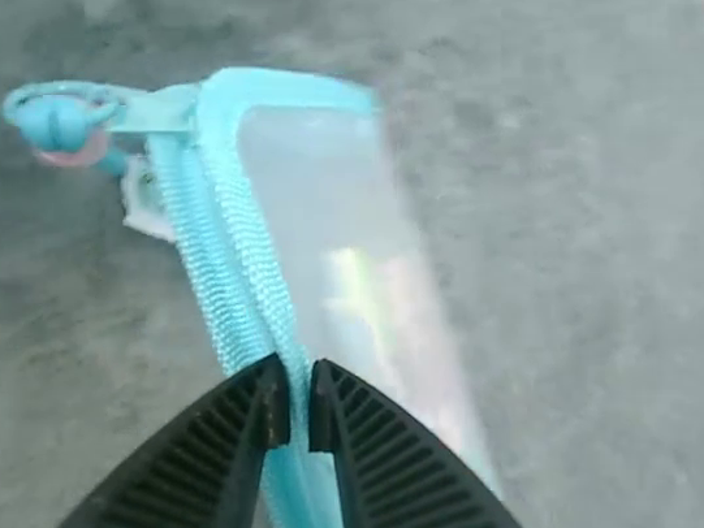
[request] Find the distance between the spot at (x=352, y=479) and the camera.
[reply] About 9.5 centimetres.
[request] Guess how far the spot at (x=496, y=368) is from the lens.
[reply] 26.2 centimetres.
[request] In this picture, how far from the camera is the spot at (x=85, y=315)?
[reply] Maybe 18.0 centimetres.
